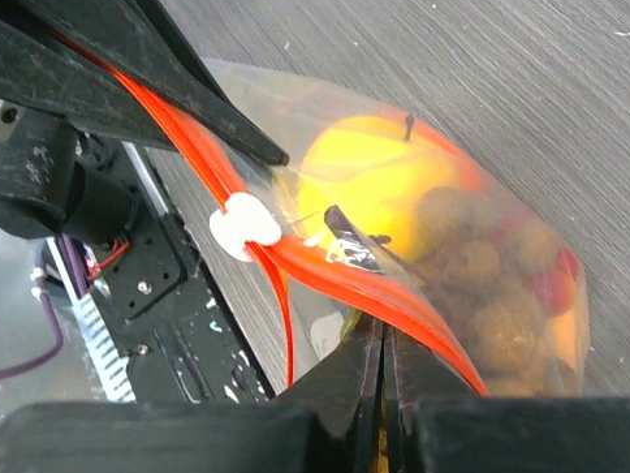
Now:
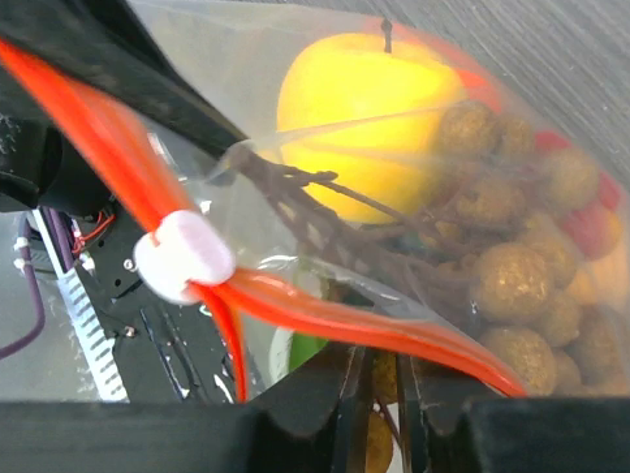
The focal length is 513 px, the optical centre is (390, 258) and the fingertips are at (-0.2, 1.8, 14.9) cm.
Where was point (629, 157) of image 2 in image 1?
[592, 171]
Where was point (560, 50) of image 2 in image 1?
[528, 83]
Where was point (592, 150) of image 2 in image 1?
[561, 169]
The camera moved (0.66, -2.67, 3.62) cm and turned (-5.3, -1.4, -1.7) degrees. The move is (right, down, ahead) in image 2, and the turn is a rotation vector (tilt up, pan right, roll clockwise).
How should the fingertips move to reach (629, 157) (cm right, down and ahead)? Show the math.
Match in image 1: (592, 171)
Lens distortion: small
Without the rotation = (592, 171) rotated by (5.3, 1.4, 1.7) degrees = (614, 127)
Shift in y = 127 − 157 = -30 px
Pixels from centre = 127 − 258 = -131 px
Depth = (focal length × move down − pixels from centre × move ahead) ÷ shift = (513 × (-2.67) − (-131) × 3.62) ÷ (-30) = (-1369.71 − (-474.22)) ÷ (-30) = -895.49 ÷ (-30) = 29.8 cm
Right of the camera ≈ 14.1 cm
Down from the camera ≈ -6.0 cm
From the fingertips = (right, down, depth) − fingertips = (14.1, -6.0, 29.8) − (-0.2, 1.8, 14.9) = (14.3, -7.8, 14.9) cm
Would the fingertips close on that exact spot? no
